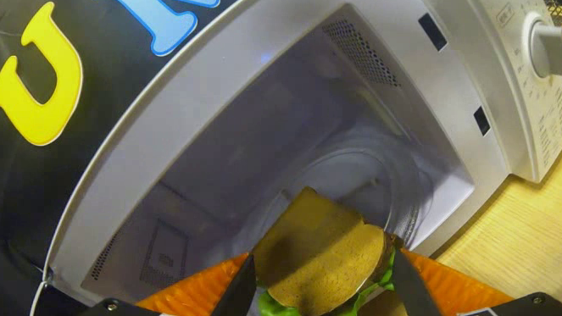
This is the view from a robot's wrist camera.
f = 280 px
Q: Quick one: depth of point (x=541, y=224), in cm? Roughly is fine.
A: Roughly 13 cm.
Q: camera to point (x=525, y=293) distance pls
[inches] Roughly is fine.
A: Its depth is about 4 in.
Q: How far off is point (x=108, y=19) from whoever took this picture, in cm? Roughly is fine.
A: I'd say 42 cm.
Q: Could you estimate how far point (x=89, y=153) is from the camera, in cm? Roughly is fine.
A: Maybe 51 cm.
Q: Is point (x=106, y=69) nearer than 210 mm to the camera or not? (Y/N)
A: N
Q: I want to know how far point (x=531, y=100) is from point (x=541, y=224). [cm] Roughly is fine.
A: Approximately 11 cm.
